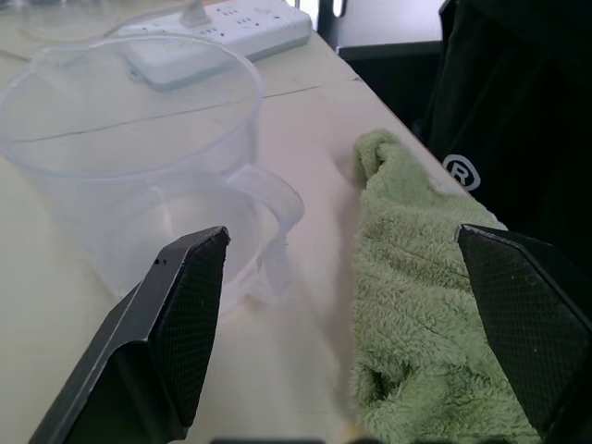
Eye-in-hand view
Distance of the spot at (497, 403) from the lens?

around 13.9 centimeters

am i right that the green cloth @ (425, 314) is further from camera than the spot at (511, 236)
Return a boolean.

true

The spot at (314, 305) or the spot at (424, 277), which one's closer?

the spot at (424, 277)

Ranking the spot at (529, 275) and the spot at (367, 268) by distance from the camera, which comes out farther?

the spot at (367, 268)

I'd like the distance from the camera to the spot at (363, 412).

around 14.3 centimeters

